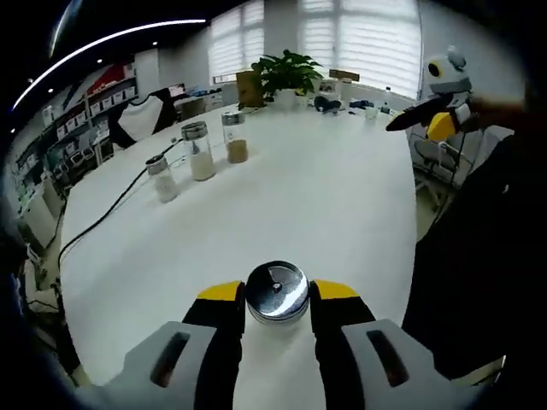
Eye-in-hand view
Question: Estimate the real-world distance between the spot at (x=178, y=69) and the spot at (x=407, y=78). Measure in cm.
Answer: 532.4

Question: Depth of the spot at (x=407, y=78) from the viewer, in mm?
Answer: 1356

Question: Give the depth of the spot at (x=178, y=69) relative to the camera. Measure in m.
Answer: 3.384

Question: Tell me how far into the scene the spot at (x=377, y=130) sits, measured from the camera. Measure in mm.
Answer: 676

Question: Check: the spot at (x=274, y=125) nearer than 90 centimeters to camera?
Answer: yes

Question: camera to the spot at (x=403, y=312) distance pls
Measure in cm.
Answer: 14.9

